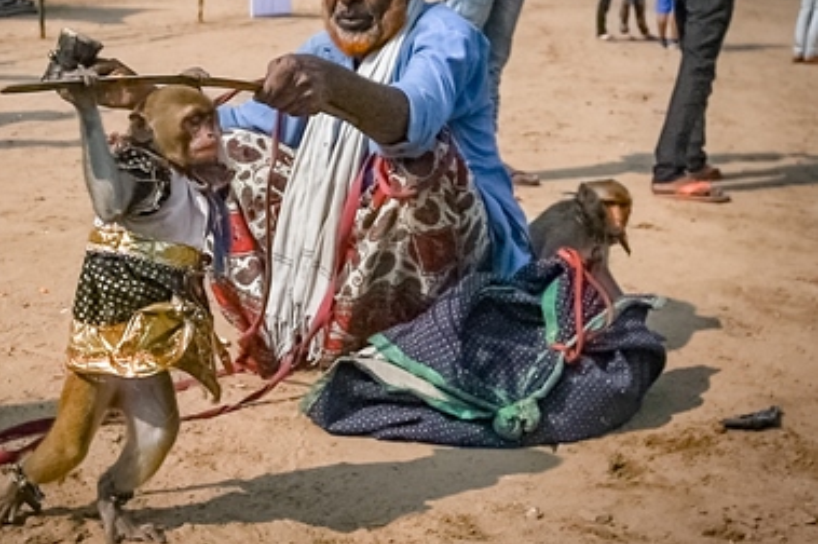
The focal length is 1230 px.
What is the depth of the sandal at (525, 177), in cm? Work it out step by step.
Edge pixels: (508, 173), (540, 183)
True size parallel to the image plane ≈ 18.5 cm
Size in pixels = √((540 − 508)² + (183 − 173)²) = 34 px
Depth = focal length × true size / size in pixels = 1230 × 18.5 / 34 = 669.3 cm
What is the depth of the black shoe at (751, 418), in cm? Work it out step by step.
Edge pixels: (723, 428), (783, 412)
True size parallel to the image plane ≈ 18.6 cm
Size in pixels = √((783 − 723)² + (428 − 412)²) = 62 px
Depth = focal length × true size / size in pixels = 1230 × 18.6 / 62 = 369.0 cm
